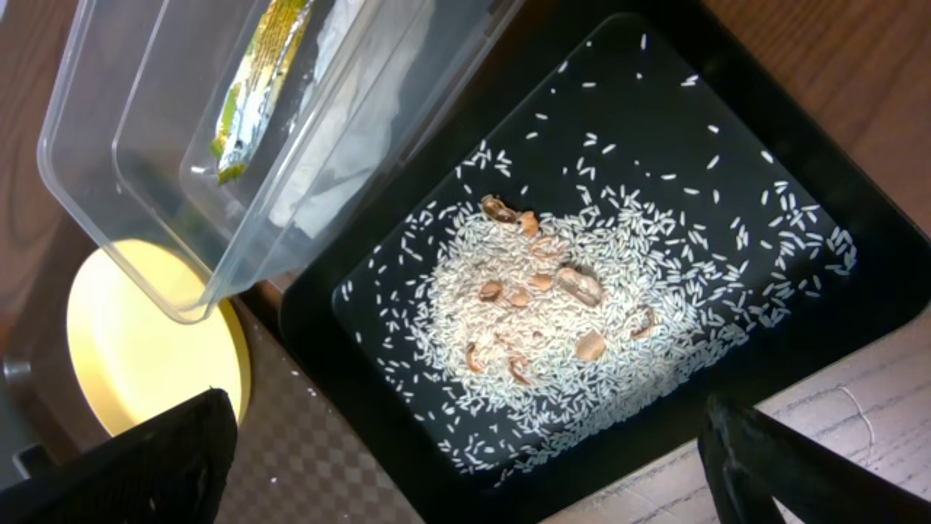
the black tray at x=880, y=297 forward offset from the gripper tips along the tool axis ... 10.4cm
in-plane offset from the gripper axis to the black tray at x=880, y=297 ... 17.8cm to the right and 2.6cm down
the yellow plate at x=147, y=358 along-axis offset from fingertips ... 23.9cm
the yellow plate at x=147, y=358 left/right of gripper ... Left
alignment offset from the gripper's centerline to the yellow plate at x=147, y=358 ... 25.6cm to the left and 16.0cm down
